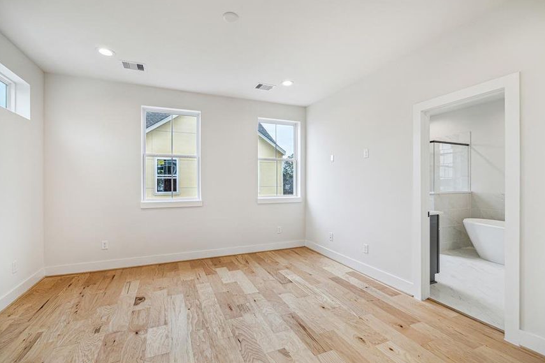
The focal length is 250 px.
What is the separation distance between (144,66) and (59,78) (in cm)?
125

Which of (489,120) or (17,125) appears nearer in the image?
(17,125)

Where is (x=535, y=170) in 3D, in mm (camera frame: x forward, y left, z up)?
(1828, -1910, 84)

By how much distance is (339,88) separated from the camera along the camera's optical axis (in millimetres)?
3801

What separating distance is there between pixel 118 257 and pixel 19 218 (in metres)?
1.22

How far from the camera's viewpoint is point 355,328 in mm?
2098

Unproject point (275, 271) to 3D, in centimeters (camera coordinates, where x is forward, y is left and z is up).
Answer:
(342, -4, -124)

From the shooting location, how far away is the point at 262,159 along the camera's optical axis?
455cm

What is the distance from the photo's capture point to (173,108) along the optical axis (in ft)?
12.6

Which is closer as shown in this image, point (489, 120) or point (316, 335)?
point (316, 335)

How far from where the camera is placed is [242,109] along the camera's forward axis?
4275mm

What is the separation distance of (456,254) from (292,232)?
2817 millimetres

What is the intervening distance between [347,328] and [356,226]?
65.9 inches

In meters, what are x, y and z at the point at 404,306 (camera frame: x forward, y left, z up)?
(2.48, -1.31, -1.24)

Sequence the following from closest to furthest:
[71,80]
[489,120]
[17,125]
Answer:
[17,125], [71,80], [489,120]

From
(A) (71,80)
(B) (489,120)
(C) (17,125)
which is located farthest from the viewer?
(B) (489,120)

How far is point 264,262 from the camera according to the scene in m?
3.80

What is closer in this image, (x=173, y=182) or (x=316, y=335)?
(x=316, y=335)

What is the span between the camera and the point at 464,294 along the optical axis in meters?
2.75

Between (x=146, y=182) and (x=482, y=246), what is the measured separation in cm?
535

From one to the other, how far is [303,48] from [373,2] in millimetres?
838

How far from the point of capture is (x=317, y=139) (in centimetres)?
443

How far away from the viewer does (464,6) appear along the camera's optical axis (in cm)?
202
